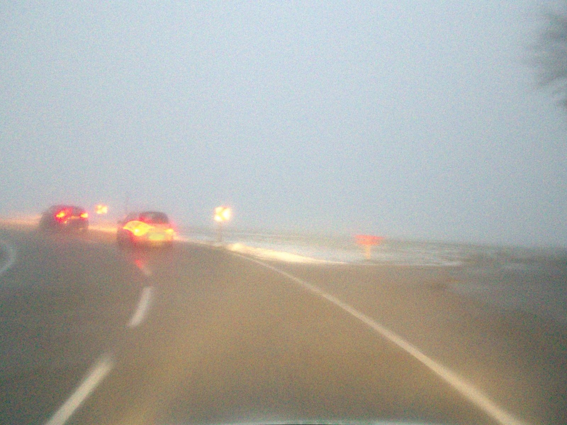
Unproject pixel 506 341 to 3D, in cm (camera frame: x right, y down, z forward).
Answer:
(277, 154, 704)

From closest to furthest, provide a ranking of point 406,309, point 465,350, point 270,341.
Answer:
point 465,350
point 270,341
point 406,309

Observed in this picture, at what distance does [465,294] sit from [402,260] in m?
12.3

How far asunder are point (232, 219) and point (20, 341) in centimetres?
1780

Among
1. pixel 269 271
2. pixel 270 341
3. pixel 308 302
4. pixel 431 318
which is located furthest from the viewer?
pixel 269 271

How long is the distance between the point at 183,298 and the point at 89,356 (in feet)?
12.9

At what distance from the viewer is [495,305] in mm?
9923

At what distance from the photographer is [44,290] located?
38.7ft

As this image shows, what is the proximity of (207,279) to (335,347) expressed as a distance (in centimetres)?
678

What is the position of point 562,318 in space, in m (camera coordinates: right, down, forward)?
(4.22, 1.54, 8.55)

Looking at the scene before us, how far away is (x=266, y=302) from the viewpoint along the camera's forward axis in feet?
33.0

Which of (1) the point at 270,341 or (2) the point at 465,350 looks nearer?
(2) the point at 465,350

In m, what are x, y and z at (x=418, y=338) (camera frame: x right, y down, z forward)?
(1.70, 1.51, 7.17)

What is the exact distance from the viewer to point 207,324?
8.18 metres

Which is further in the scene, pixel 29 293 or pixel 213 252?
pixel 213 252

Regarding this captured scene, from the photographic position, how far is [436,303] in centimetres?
978

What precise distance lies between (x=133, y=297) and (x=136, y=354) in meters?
4.40

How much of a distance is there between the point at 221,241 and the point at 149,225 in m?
4.28

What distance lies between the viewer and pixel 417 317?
8.68 metres

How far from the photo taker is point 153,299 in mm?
10473

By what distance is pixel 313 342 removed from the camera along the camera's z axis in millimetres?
7124

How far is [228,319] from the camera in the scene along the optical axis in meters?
8.61

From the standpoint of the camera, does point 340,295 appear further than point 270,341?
Yes
